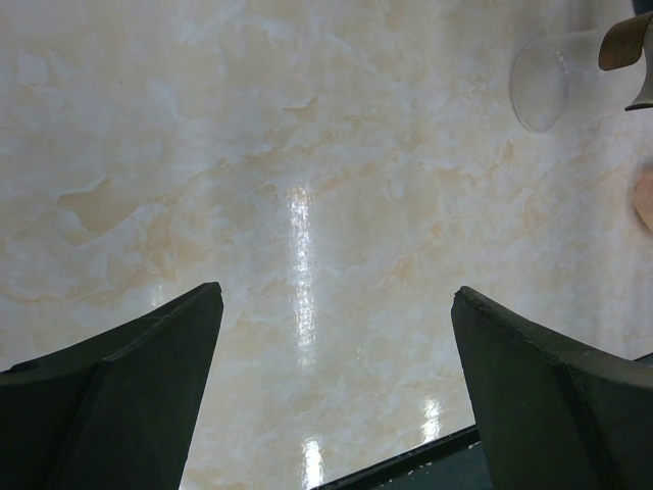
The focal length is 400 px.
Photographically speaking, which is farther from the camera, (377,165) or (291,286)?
(377,165)

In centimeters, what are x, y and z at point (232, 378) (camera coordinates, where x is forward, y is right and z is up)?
(28.7, -7.2, -9.6)

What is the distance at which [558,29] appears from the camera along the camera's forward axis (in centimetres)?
39.3

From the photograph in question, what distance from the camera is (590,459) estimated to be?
0.068 m

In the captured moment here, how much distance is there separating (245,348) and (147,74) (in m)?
0.191

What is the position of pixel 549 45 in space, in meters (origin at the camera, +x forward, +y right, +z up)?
(0.390, 0.216, 0.198)

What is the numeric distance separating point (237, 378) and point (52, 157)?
7.21 inches

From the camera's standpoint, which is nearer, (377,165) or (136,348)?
(136,348)

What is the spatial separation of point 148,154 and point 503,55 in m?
0.320

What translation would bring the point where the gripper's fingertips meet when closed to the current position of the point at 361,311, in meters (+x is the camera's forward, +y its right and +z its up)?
(0.181, 0.024, -0.036)

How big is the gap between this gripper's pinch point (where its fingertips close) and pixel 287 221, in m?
0.150

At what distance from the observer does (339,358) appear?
32.6 centimetres

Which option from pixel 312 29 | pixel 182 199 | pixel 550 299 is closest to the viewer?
pixel 182 199

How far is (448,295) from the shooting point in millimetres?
371

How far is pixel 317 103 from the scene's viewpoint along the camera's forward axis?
29.0 centimetres

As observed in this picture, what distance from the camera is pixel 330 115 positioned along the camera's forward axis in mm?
295

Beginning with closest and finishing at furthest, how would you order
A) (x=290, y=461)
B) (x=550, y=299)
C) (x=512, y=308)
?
(x=290, y=461) < (x=512, y=308) < (x=550, y=299)

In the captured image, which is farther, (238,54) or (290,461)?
(290,461)

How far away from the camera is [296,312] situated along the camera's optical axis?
11.95 inches

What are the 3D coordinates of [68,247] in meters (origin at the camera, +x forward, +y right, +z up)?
(0.232, -0.154, -0.001)

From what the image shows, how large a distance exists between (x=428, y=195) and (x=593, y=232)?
0.252m

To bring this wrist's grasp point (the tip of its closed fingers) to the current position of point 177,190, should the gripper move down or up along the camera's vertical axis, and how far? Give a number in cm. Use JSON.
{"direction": "up", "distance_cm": 5.5}

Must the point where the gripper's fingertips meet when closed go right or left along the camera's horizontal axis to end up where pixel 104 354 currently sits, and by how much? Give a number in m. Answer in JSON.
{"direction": "left", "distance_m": 0.049}

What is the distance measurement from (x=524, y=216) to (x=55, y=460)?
0.423 metres

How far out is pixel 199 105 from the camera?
0.254 m

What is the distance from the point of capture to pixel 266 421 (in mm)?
304

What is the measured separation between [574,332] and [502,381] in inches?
17.59
